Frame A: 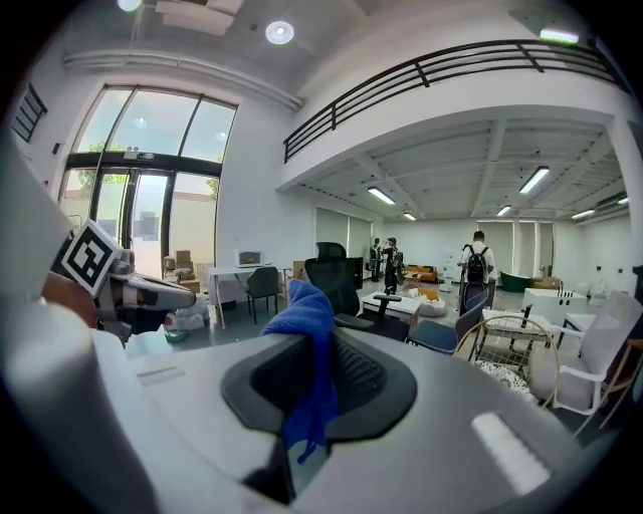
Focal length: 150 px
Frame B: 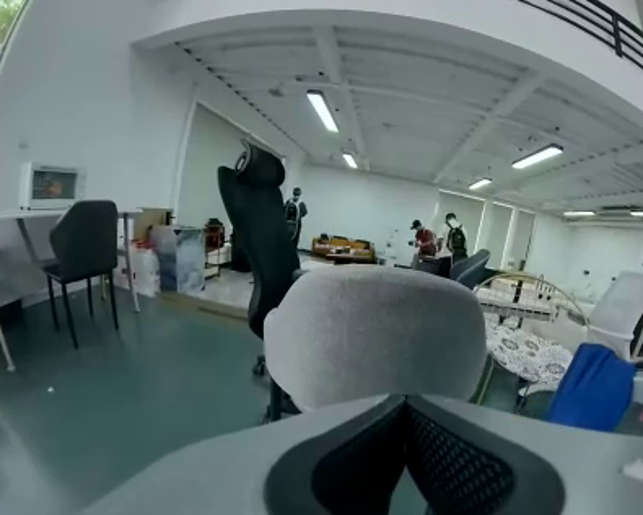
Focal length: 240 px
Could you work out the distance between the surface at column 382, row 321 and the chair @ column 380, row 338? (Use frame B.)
2 centimetres
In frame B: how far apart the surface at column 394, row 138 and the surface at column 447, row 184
158 centimetres
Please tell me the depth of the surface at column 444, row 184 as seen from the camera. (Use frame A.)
273 centimetres
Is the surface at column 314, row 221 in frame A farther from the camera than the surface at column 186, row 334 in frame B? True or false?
true
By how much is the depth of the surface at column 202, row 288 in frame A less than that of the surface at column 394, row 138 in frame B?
166 centimetres
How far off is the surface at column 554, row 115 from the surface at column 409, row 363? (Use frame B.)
335 centimetres
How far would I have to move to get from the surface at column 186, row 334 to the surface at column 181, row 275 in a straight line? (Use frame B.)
151 centimetres
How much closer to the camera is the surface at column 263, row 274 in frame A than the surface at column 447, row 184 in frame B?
296 centimetres
